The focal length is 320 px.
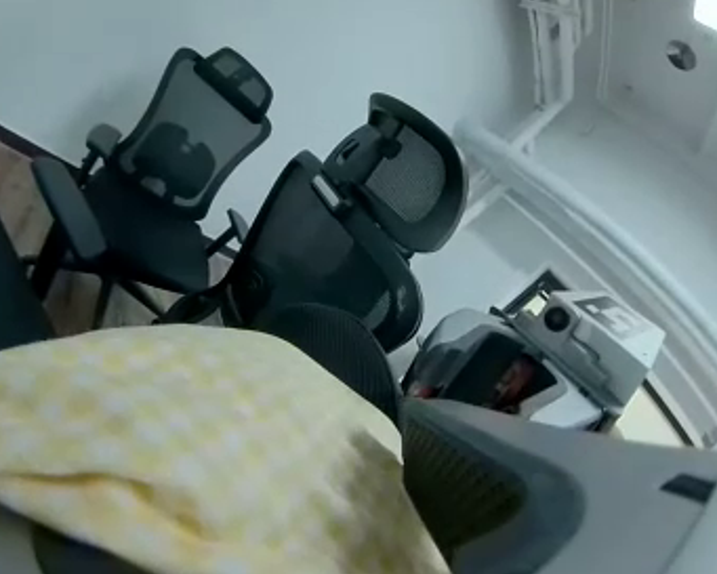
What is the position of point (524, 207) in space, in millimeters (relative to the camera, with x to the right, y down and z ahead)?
(1379, -629, 2471)

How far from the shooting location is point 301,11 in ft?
3.95

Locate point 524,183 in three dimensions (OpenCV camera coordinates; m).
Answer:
(1.232, -0.726, 2.169)

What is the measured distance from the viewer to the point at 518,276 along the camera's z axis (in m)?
2.41

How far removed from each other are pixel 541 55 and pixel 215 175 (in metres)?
2.38

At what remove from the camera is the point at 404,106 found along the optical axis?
1.535 ft

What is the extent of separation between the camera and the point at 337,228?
53.8 centimetres

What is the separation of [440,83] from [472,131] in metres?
0.50

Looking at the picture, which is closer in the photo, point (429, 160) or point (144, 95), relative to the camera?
point (429, 160)

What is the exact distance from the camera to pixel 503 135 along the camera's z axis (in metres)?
2.68

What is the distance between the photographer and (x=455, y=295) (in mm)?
2553

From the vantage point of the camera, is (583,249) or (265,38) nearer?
(265,38)

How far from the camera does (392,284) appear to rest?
453 millimetres

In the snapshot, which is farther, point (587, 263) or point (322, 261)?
point (587, 263)

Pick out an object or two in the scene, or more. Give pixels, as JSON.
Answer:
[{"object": "cloth", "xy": [158, 432]}]

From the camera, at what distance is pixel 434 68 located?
185.1cm

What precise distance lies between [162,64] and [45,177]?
3.553 feet

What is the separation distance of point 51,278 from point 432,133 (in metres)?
0.82
